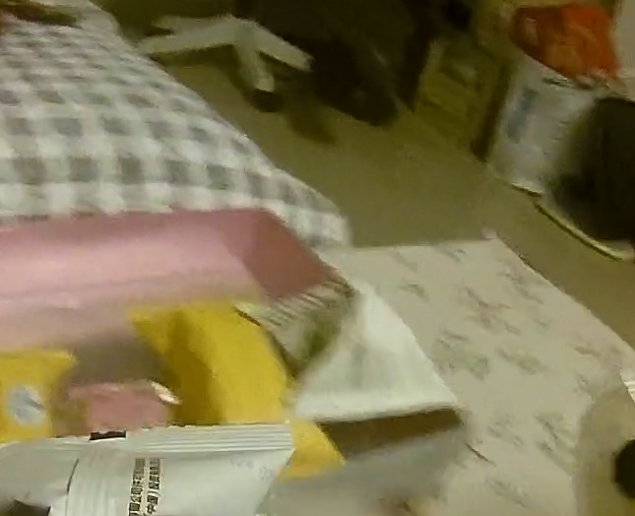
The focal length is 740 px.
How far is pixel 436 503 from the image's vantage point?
0.34m

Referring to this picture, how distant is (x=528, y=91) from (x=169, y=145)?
1.46m

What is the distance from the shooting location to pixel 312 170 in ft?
5.07

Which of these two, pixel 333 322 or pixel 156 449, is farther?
pixel 333 322

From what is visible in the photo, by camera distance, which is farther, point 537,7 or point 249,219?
point 537,7

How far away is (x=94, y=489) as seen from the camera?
123 mm

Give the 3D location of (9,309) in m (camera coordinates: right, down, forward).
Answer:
(-0.161, 0.026, 0.363)

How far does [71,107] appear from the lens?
0.44 metres

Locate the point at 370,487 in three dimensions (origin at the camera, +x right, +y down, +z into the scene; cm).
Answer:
(2.4, 9.4, 29.6)

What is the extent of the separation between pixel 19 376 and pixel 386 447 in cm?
15.9

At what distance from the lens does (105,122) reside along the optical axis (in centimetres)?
44.1

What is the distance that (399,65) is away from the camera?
4.647 feet

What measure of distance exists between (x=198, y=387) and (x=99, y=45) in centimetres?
38.9

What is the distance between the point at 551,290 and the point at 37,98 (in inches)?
16.50

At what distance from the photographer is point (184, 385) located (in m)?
0.31

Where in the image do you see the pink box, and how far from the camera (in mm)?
(56,271), 384 mm

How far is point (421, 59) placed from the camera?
211.7 centimetres

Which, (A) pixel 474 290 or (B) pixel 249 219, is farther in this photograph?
(A) pixel 474 290
